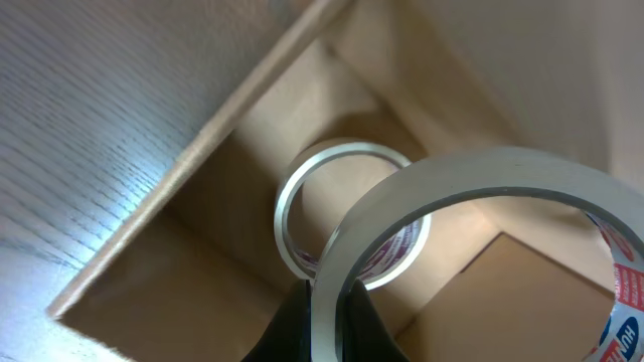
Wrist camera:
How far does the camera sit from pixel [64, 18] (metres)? 0.155 m.
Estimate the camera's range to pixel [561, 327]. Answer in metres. 0.157 m.
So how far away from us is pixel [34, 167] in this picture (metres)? 0.170 m.
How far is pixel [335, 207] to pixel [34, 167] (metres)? 0.165 m.
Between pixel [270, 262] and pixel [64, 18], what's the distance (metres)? 0.167 m.
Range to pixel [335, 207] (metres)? 0.206 m.
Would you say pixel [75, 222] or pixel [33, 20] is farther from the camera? Pixel [75, 222].
